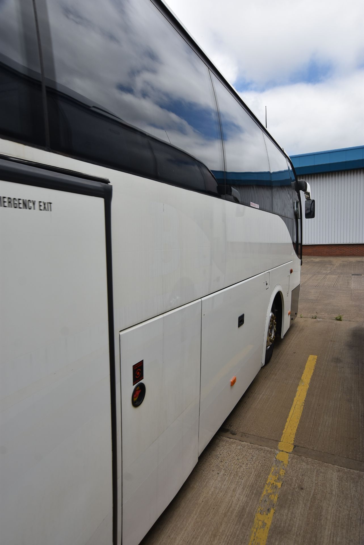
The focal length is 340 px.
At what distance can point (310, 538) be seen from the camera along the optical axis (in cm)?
225

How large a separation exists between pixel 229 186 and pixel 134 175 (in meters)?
1.47

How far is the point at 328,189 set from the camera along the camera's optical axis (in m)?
22.3

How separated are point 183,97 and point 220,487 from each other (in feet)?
9.50

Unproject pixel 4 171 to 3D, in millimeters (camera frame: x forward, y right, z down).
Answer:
(1027, -540, -308)

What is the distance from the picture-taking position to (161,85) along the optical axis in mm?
1958

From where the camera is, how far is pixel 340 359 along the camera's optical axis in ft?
17.7

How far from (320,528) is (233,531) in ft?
1.97

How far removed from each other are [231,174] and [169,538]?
2.79 m

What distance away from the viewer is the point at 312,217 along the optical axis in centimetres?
709

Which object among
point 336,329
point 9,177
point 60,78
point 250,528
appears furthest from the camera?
point 336,329

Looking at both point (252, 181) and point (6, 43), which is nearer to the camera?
point (6, 43)

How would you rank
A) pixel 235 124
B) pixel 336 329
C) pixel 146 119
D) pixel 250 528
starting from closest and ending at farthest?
pixel 146 119 → pixel 250 528 → pixel 235 124 → pixel 336 329

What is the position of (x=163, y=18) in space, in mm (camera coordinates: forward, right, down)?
(2064, -114, -1548)

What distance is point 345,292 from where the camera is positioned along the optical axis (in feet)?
36.4

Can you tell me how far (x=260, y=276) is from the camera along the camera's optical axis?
158 inches

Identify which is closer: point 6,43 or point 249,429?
point 6,43

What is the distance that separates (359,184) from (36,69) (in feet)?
78.7

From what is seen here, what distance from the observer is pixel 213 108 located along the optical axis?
106 inches

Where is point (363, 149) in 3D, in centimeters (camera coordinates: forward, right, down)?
(2098, 1122, -762)

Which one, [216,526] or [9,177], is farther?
[216,526]

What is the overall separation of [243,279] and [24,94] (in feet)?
8.55

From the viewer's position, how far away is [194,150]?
2.33 meters
